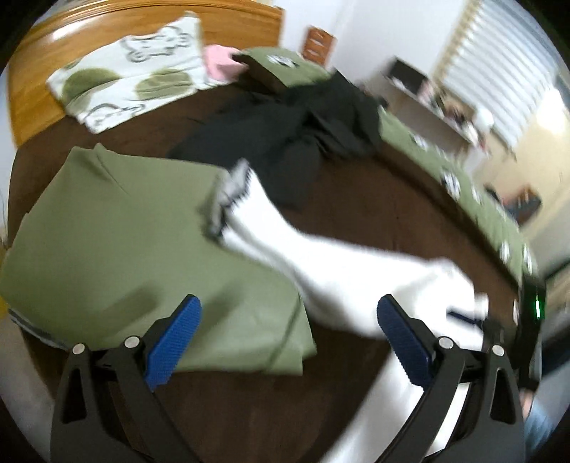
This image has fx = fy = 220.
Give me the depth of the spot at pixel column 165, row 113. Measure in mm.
484 mm
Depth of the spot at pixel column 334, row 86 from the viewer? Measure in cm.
58.2 cm
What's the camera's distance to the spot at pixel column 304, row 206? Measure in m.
0.404 m
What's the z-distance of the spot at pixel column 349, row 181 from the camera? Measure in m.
0.512 m
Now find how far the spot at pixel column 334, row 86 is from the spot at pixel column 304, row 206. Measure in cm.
48.8 cm
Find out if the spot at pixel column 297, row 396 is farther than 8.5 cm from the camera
Yep
